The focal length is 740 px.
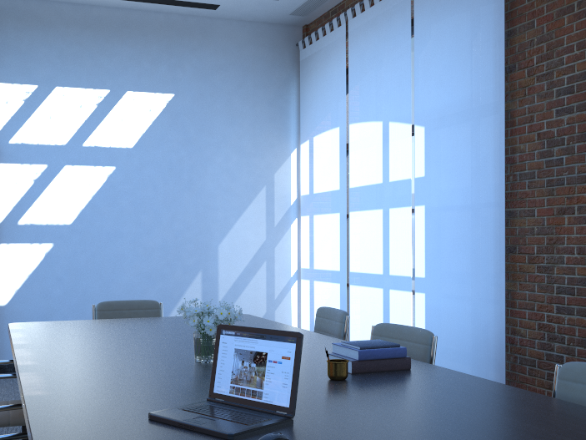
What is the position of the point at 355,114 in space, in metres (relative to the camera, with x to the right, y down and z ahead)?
(0.63, -1.07, 7.63)

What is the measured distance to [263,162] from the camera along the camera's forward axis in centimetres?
886

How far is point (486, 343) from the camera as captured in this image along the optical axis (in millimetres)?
5623

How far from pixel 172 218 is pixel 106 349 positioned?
462 centimetres

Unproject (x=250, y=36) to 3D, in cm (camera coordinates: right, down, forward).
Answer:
(-51, -218, 885)

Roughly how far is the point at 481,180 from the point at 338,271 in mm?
2571

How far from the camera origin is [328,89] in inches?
324

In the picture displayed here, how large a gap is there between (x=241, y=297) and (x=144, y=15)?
3416mm

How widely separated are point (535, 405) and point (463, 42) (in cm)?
398

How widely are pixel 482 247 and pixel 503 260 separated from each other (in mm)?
268

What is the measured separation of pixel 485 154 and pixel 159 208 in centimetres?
402

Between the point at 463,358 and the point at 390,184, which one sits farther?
the point at 390,184

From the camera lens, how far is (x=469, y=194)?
19.2ft

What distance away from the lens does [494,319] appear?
5540 mm

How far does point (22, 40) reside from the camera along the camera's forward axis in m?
7.85

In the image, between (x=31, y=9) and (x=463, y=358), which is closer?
(x=463, y=358)

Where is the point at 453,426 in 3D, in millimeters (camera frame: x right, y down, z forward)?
(490, 632, 2273)

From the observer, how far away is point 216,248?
28.3 feet

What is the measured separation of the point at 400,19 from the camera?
6.84 meters

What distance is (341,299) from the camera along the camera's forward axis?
25.9 ft

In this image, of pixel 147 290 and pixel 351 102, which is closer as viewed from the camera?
pixel 351 102

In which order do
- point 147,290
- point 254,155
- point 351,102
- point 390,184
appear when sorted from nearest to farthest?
point 390,184
point 351,102
point 147,290
point 254,155

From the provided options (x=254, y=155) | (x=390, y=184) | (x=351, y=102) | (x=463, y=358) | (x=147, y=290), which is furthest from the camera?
(x=254, y=155)
